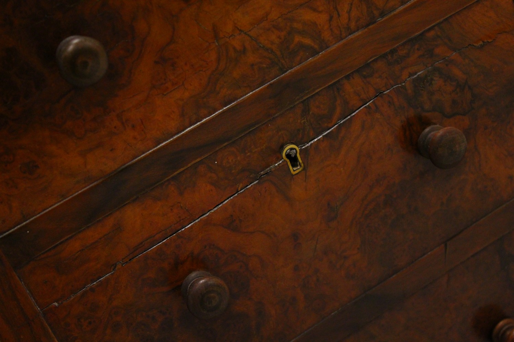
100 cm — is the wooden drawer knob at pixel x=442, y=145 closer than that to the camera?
Yes.

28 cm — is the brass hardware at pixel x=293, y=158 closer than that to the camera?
No.

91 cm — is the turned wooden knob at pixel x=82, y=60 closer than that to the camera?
Yes.

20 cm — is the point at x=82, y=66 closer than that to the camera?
No.

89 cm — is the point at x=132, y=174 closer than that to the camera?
Yes.

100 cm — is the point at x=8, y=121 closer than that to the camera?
Yes.

